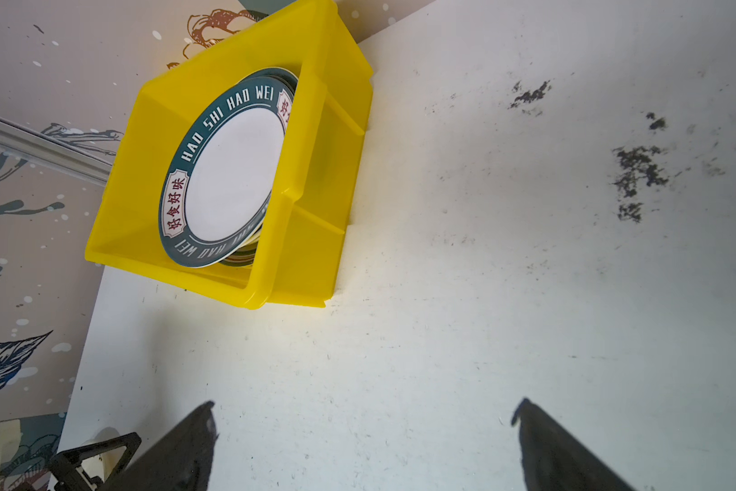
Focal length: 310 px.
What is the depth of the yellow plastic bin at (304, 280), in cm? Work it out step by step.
Physical size ≈ 24.3 cm
Opposite edges: (202, 294), (291, 4)
Size in the image = √((291 − 202)² + (294 − 4)²) = 303 px
Distance from the camera = focal length × physical size ÷ size in the image = 310 × 24.3 ÷ 303 = 24.9 cm
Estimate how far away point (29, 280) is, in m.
0.571
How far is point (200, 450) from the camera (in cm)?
8.5
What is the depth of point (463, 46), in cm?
27.9
